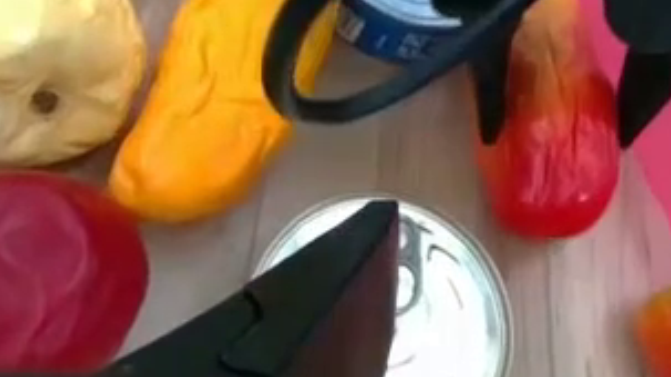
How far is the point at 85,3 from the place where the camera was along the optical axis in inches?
8.85

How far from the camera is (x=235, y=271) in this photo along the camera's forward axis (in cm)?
26.8

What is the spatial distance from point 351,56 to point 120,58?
0.104 meters

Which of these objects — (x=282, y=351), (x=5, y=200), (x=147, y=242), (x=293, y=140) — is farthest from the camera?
(x=293, y=140)

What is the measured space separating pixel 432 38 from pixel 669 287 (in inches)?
5.61

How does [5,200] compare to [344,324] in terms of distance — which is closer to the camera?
[344,324]

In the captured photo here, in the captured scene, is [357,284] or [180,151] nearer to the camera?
[357,284]

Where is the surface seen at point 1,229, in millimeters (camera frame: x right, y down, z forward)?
(-82, 9, 203)

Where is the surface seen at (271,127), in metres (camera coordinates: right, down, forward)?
(-0.020, -0.020, 0.243)

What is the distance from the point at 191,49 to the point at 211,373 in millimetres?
196

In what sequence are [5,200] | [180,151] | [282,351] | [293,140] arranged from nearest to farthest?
[282,351], [5,200], [180,151], [293,140]

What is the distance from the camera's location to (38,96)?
0.232m

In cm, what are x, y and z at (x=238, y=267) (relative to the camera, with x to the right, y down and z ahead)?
(-3.2, 2.7, 26.9)

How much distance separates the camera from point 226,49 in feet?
0.807

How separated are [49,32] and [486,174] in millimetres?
164

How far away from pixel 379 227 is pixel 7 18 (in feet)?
0.518

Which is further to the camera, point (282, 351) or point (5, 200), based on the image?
point (5, 200)

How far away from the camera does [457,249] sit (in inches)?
9.68

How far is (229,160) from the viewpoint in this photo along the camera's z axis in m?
0.240

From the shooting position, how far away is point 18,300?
0.198 m

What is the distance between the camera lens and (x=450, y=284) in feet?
0.792

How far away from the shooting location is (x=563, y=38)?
0.928 feet

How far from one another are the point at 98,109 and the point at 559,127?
15.9 cm
